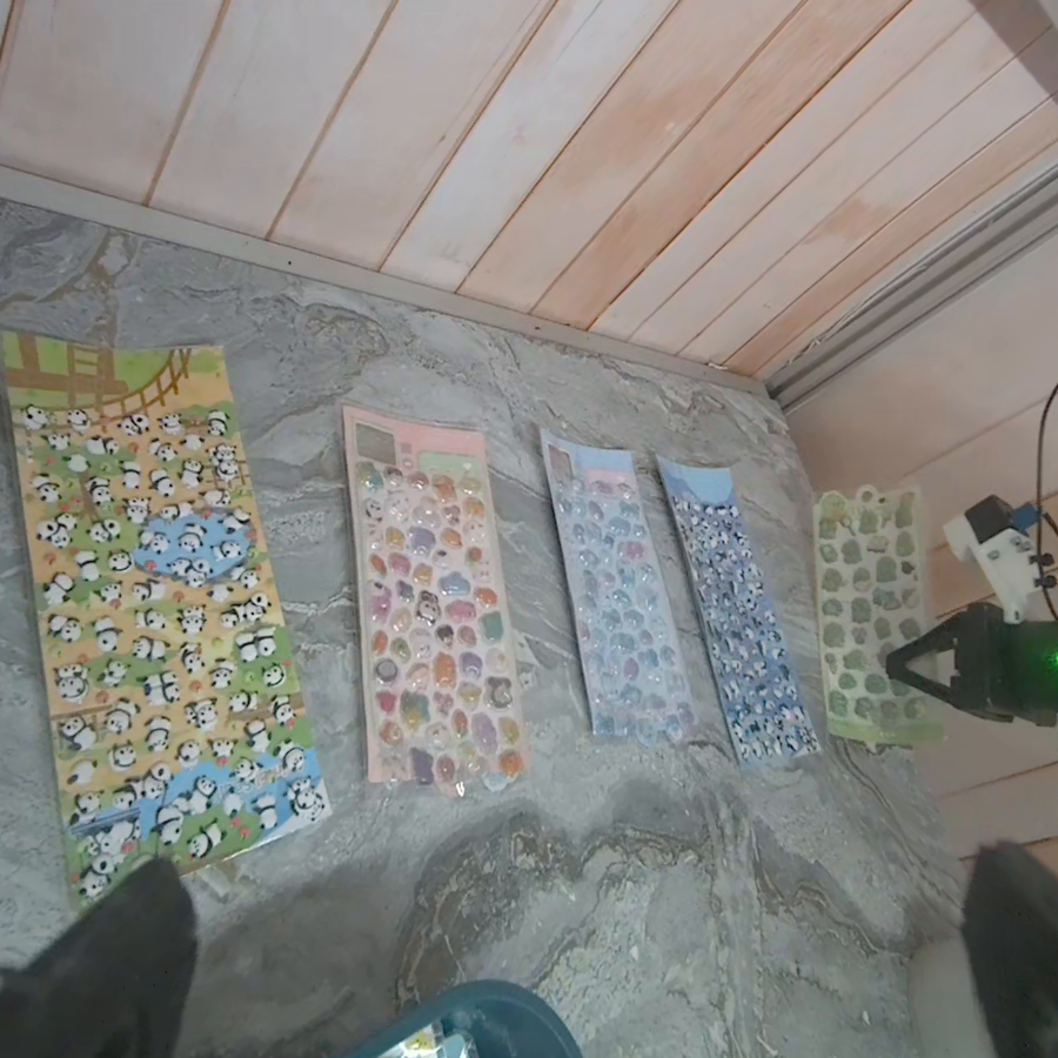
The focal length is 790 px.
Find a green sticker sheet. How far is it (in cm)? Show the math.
Location: (872, 535)
Opposite edges: (820, 622), (925, 611)
Size in the image = √((925 − 820)² + (622 − 611)²) = 106 px
Physical size ≈ 8.3 cm
Depth = focal length × physical size ÷ size in the image = 790 × 8.3 ÷ 106 = 61.9 cm
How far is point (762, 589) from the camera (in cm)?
61.9
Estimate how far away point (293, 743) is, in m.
0.335
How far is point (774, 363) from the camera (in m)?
0.813
